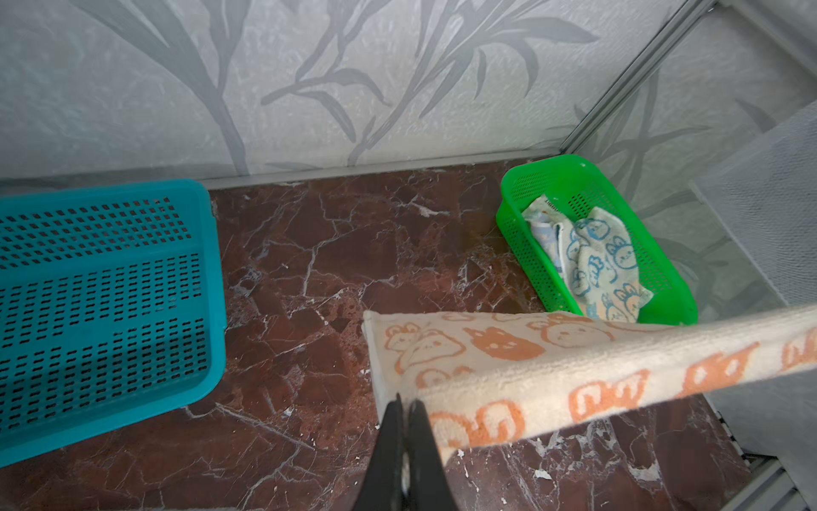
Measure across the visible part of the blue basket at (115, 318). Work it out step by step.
Physical span ≈ 26.2 cm
Opposite edges: (93, 188), (116, 427)
Apparent span = √((116 − 93)² + (427 − 188)²) = 240 px
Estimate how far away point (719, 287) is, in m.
0.571
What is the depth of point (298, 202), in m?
0.525
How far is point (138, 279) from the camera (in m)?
0.410
